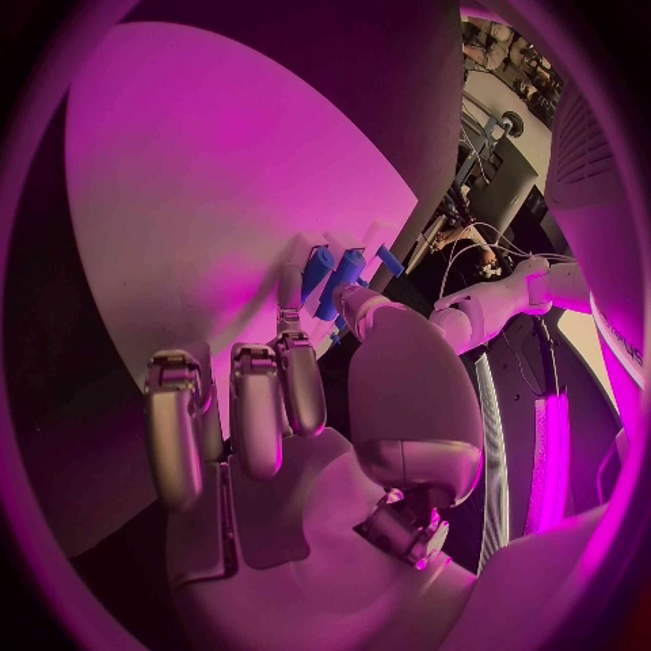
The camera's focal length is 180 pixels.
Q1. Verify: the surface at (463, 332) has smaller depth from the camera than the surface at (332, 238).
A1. no

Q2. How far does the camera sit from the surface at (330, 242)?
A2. 12.9 centimetres

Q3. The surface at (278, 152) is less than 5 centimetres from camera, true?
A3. no

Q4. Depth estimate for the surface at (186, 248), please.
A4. 6.0 centimetres

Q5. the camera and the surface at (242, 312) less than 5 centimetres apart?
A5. no

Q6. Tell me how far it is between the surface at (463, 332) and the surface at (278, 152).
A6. 40.9 centimetres

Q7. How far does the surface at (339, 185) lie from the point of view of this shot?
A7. 10.7 centimetres

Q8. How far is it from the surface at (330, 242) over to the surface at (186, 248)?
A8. 9.5 centimetres

